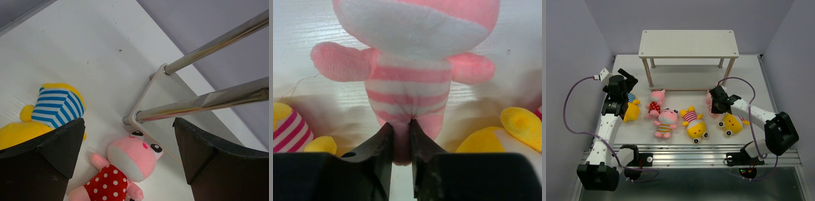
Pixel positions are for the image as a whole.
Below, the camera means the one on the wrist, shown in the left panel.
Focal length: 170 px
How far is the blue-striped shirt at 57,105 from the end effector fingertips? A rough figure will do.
The distance from the fingertips to the blue-striped shirt at 57,105 is 7 inches.
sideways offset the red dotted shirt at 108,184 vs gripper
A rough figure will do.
In the left-right direction, the red dotted shirt at 108,184 is displaced from the claw by 2 inches to the left.
